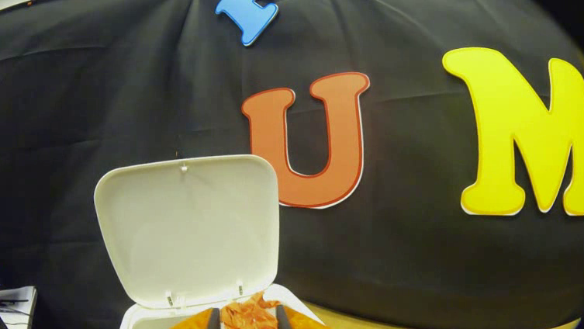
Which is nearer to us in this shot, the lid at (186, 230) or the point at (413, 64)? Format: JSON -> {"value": "lid at (186, 230)"}
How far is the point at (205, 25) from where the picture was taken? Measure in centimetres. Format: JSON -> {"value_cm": 76.6}
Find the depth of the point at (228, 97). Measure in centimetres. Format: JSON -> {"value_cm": 68.9}
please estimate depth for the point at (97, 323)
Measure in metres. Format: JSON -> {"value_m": 0.541}
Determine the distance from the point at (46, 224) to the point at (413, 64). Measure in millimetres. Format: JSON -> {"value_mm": 1152}
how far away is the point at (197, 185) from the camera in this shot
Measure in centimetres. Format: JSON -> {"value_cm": 23.2}
